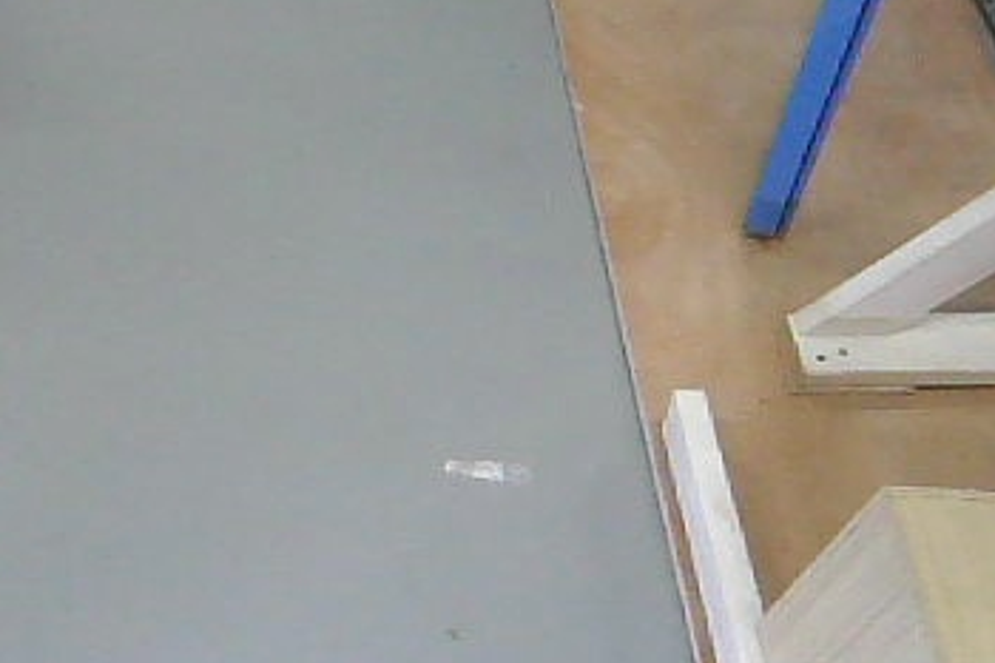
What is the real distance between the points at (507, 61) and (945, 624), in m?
1.063
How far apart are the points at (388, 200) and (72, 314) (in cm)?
41.3
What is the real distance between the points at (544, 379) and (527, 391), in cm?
2.5
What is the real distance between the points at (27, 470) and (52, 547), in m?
0.097
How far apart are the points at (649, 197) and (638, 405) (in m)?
0.300
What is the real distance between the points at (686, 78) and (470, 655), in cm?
86.2
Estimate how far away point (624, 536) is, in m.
1.432
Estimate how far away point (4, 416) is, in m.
1.530
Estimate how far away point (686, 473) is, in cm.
140.7
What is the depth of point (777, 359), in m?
1.548
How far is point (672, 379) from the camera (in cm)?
153.2
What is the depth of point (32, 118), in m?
1.840
